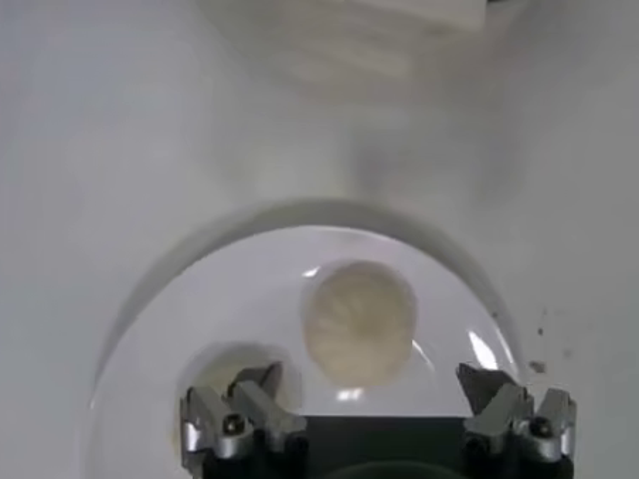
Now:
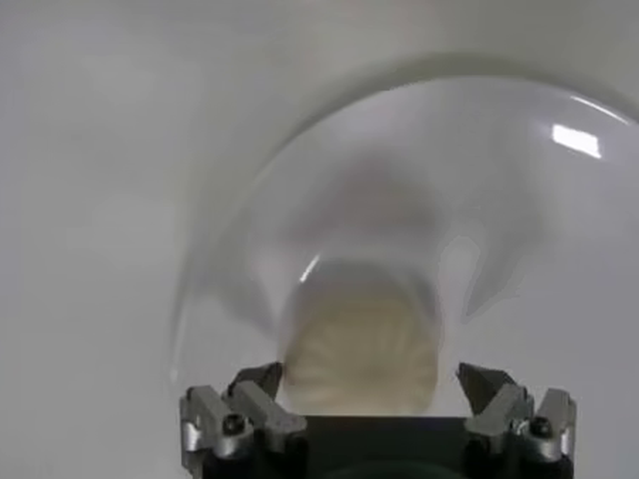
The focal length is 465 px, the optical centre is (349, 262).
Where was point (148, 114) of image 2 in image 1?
[98, 210]
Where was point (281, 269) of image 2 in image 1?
[185, 344]
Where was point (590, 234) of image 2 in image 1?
[419, 344]
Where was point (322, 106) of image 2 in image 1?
[235, 223]
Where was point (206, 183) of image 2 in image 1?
[135, 269]
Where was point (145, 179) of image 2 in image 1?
[86, 259]
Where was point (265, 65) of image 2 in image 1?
[196, 187]
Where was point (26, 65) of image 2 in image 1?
[5, 159]
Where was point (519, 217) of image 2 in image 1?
[369, 325]
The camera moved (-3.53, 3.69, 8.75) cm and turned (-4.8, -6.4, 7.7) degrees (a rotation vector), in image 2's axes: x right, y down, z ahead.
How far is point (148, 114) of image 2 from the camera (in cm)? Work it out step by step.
Same point in image 1: (98, 210)
Lens distortion: small
Without the rotation = (98, 210) rotated by (4.8, 6.4, -7.7) degrees = (152, 203)
Shift in y = 203 - 114 = 89 px
Pixels from centre = 203 - 262 = -59 px
Depth = (focal length * move down - pixels from centre * move ahead) / shift = (465 * 3.69 - (-59) * 8.75) / 89 = (1715.85 - (-516.25)) / 89 = 2232.1 / 89 = 25.1 cm
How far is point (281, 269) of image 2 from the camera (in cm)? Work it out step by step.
Same point in image 1: (185, 344)
Lens distortion: small
Without the rotation = (185, 344) rotated by (4.8, 6.4, -7.7) degrees = (252, 319)
Shift in y = 319 - 269 = 50 px
Pixels from centre = 319 - 262 = 57 px
Depth = (focal length * move down - pixels from centre * move ahead) / shift = (465 * 3.69 - 57 * 8.75) / 50 = (1715.85 - 498.75) / 50 = 1217.1 / 50 = 24.3 cm
